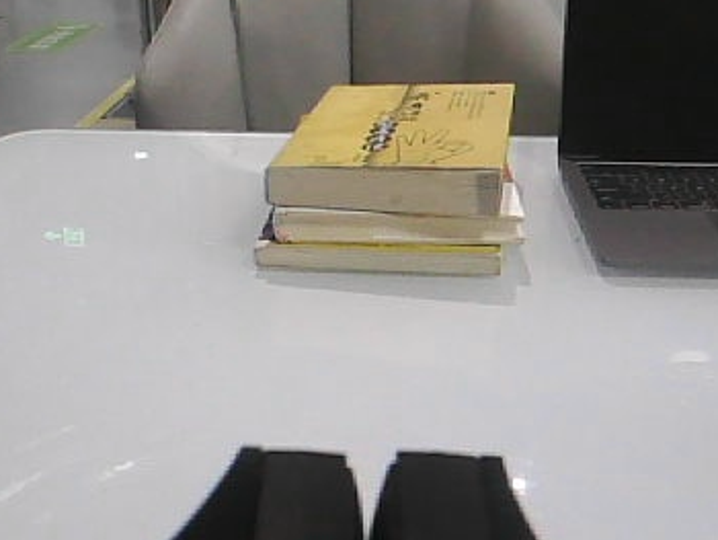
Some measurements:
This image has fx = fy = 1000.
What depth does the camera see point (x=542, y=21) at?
Around 1094 mm.
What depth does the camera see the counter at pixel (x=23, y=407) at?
Around 480 mm.
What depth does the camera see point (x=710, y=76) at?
Around 787 mm.
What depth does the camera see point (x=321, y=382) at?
Around 501 mm.
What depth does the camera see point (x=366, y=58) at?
Around 1175 mm.
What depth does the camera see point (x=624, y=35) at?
Around 782 mm.
